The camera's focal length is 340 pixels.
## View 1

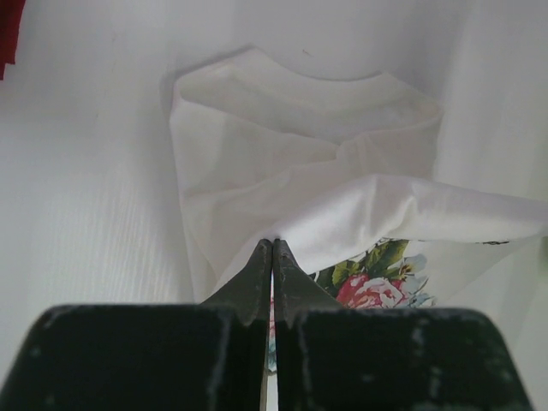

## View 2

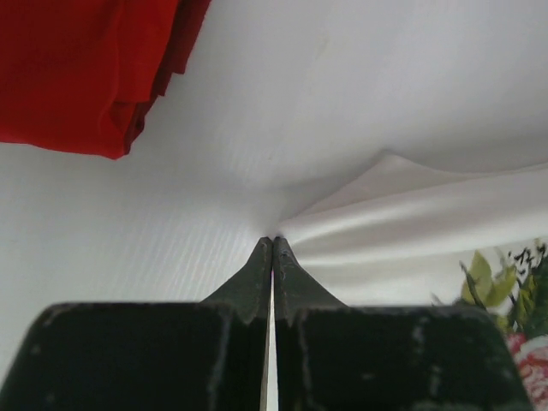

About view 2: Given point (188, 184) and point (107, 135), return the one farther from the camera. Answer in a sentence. Between point (188, 184) and point (107, 135), the greater distance from the camera belongs to point (188, 184).
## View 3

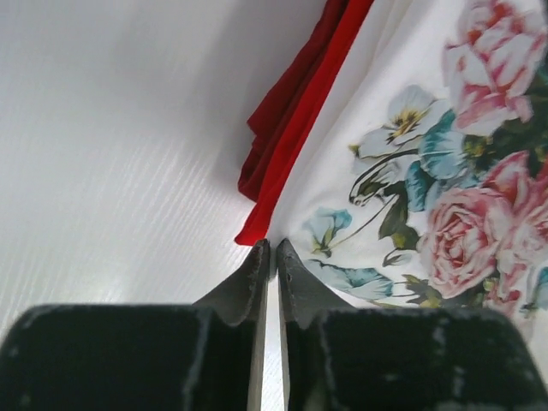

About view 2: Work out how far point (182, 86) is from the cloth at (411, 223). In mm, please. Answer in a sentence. From point (182, 86) to the cloth at (411, 223) it is 123 mm.
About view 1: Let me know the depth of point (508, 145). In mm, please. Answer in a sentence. The distance from the camera to point (508, 145) is 407 mm.
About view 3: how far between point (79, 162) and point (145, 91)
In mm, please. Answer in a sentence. The Euclidean distance from point (79, 162) to point (145, 91) measures 51 mm.
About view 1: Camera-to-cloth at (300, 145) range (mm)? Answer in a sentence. The distance from the camera to the cloth at (300, 145) is 297 mm.
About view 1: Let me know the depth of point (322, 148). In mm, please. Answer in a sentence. The estimated depth of point (322, 148) from the camera is 307 mm.
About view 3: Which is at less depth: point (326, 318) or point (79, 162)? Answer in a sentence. Weighing point (326, 318) against point (79, 162) for camera distance, the nearer is point (326, 318).
